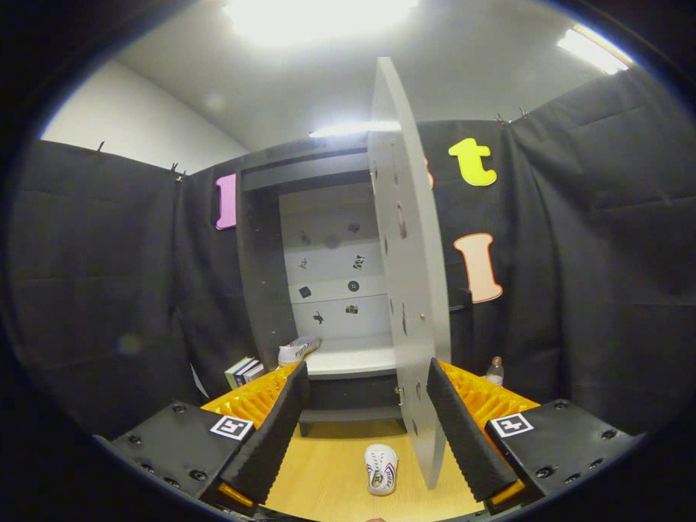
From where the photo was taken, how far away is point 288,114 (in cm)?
123.9

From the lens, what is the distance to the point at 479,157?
2.957 feet

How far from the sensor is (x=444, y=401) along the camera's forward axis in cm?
10.2

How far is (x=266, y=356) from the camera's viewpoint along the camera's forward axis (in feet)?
1.85

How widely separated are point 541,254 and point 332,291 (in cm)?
84.6

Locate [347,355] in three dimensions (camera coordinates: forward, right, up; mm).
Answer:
(678, -7, -316)

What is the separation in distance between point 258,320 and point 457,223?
2.699 feet

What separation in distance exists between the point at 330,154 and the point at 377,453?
915mm

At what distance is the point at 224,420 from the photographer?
6.5 cm

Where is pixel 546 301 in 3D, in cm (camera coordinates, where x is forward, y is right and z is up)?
(75.7, 79.6, -18.3)

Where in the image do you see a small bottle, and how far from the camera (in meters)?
(494, 370), 0.655 meters

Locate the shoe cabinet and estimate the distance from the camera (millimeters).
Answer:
(263, 273), 654 millimeters

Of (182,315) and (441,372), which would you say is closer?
(441,372)

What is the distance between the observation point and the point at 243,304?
2.866 feet

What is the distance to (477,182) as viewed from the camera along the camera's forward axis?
2.961ft

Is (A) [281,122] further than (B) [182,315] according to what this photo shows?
Yes

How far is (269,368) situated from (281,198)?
63.1cm

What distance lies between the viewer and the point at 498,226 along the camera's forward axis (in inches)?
34.52

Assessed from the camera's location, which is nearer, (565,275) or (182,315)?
(565,275)
